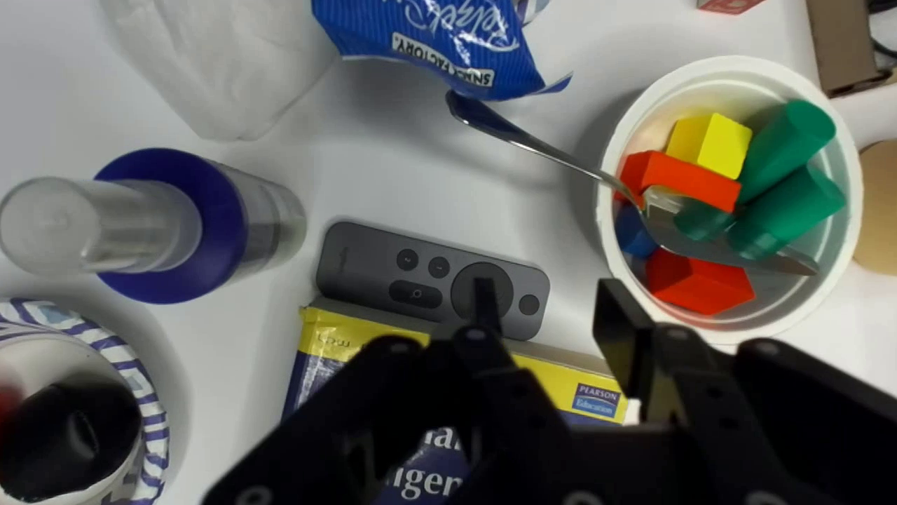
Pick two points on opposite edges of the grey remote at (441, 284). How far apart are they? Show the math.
True size: about 14.0 cm
Edges: (321, 256), (543, 308)
Apparent size = sqrt((543 - 321)^2 + (308 - 256)^2) = 228 px
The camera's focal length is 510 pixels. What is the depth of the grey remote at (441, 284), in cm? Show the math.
Distance = focal length * true size / apparent size = 510 * 14.0 / 228 = 31.3 cm
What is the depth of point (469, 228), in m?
0.319
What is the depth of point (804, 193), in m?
0.283
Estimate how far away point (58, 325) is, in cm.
25.8
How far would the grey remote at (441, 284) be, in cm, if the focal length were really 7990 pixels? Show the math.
Distance = focal length * true size / apparent size = 7990 * 14.0 / 228 = 490.6 cm
